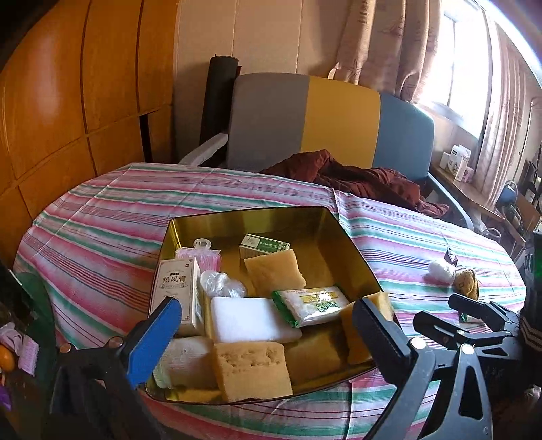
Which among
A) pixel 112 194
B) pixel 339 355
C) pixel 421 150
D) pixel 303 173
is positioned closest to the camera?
pixel 339 355

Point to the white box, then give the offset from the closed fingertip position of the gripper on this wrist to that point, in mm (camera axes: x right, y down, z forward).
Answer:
(174, 290), offset (-103, 26, 83)

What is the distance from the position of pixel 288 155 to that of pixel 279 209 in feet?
2.383

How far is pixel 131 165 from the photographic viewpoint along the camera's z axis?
0.609 meters

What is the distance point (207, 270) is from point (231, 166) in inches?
35.75

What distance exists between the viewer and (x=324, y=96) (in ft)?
2.678

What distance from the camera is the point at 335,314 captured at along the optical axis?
226 mm

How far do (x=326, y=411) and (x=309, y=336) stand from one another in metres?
0.101

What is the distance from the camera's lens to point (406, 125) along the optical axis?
79.0cm

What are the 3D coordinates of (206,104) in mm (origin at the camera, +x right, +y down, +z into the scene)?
(-337, -747, 971)

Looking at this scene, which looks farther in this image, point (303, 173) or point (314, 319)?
point (303, 173)

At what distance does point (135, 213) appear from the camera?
1.343 feet

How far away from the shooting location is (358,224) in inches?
16.80

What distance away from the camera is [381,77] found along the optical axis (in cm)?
77.5

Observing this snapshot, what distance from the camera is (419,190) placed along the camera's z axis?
1.936 feet

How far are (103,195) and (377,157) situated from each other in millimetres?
1159

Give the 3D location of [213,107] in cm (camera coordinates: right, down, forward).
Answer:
(-29.1, -70.8, 96.1)

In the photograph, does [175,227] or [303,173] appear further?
[303,173]

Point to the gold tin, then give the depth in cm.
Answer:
(356, 250), 28.2 cm
